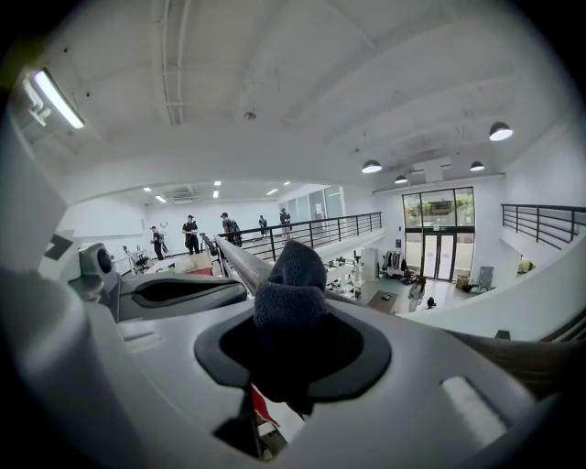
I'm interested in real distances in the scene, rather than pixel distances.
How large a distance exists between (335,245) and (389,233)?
14.113ft

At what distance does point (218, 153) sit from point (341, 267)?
5.46 m

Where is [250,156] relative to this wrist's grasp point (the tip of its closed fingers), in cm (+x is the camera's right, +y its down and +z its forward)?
(-107.2, -176.8, 279.1)

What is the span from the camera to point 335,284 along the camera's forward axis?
15.564 ft

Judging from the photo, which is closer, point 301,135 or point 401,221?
point 301,135

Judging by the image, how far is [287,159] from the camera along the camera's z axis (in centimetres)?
342.4

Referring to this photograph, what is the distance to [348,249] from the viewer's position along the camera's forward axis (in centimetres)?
468.7

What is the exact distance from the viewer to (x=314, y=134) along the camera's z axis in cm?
346.9

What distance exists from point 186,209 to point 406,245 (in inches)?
464.30

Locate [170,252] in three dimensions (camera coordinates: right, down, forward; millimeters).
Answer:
(-6722, 1186, 5820)

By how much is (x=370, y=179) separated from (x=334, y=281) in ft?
15.87

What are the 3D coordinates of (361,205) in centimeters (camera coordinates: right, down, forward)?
(292.1, -111.5, 591.9)

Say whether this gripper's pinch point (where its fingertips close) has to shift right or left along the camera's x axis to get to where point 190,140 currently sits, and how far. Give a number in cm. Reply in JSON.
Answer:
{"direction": "left", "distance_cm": 216.7}

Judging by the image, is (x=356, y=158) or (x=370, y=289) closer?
(x=356, y=158)

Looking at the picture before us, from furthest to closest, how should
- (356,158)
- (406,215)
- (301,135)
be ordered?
1. (406,215)
2. (356,158)
3. (301,135)

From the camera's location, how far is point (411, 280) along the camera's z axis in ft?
17.90

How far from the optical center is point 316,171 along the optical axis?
4.01 metres

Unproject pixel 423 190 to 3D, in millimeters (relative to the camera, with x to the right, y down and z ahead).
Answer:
(5843, -1852, 4942)

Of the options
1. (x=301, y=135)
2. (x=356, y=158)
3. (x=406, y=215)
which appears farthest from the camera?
(x=406, y=215)

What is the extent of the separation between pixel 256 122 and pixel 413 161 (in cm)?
627.5

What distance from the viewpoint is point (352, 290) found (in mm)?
5387

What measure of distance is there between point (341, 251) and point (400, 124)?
4262 mm

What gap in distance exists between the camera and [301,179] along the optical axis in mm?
3760

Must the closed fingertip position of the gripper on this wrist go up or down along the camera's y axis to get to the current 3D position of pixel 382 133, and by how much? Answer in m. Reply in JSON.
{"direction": "up", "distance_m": 2.949}

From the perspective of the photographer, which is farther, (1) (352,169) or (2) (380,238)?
(2) (380,238)

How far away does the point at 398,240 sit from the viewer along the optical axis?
6.26 m

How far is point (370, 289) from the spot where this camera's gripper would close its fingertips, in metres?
7.46
